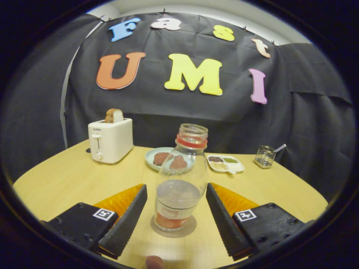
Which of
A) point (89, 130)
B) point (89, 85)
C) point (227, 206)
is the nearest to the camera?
point (227, 206)

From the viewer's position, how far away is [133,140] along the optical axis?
0.64 meters

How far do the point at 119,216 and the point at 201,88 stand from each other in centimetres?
71.4

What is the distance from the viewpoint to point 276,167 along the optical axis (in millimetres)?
451

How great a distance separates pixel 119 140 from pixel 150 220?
324 millimetres

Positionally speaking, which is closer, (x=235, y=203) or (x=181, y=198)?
(x=235, y=203)

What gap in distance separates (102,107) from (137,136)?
1.013ft

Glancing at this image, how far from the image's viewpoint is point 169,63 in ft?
2.00

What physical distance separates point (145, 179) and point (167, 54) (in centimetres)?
76.6

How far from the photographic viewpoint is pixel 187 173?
0.370 ft

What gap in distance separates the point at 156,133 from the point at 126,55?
2.035 ft

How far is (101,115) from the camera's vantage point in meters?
0.62

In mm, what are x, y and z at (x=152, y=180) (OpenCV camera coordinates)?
(-76, 147, 312)

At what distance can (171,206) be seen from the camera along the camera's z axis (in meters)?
0.12

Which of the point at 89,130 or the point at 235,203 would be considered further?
the point at 89,130

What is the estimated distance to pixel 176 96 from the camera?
0.64m

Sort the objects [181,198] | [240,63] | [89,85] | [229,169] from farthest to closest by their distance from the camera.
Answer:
[240,63] > [89,85] > [229,169] > [181,198]

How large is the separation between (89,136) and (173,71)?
574 mm

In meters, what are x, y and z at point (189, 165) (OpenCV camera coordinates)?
(0.010, 0.034, 0.114)

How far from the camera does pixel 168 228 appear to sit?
14.0 centimetres

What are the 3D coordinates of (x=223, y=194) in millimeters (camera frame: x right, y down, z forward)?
(48, 73, 110)

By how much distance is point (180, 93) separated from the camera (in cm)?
63.6
